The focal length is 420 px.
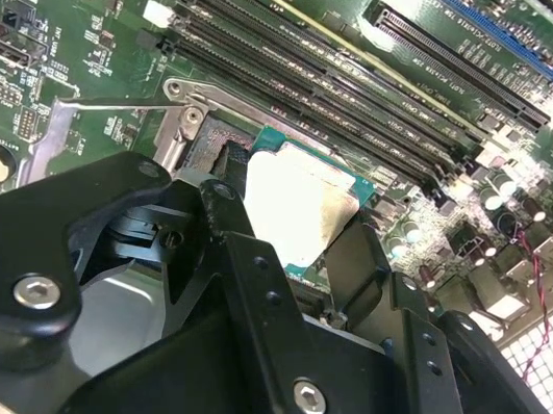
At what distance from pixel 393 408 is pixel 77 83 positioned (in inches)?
6.96

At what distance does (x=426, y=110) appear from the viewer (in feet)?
0.599

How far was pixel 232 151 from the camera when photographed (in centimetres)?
13.8

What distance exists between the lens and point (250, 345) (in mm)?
67

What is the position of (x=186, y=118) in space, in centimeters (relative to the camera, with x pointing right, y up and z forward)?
(-3.9, 3.9, 18.0)

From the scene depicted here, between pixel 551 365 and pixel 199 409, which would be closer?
pixel 199 409

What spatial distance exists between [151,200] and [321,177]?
2.40 inches

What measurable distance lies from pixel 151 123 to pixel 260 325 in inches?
5.71

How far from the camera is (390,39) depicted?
0.555ft

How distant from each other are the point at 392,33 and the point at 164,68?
9.4 cm

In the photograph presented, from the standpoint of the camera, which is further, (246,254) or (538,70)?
(538,70)

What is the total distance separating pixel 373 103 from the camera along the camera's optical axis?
0.598ft

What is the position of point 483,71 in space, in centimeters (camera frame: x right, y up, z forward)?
(8.5, 5.6, 17.2)

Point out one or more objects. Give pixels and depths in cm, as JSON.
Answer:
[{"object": "cpu cover", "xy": [46, 145], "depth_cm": 13.6}]

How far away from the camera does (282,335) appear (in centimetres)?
7.0

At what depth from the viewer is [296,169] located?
0.136 meters

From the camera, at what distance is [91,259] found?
0.307 ft
